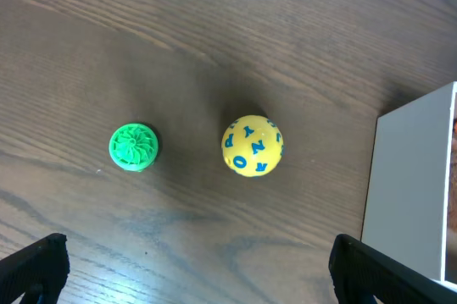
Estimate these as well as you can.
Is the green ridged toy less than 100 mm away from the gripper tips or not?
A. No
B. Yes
A.
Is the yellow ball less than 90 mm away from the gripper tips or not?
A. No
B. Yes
A.
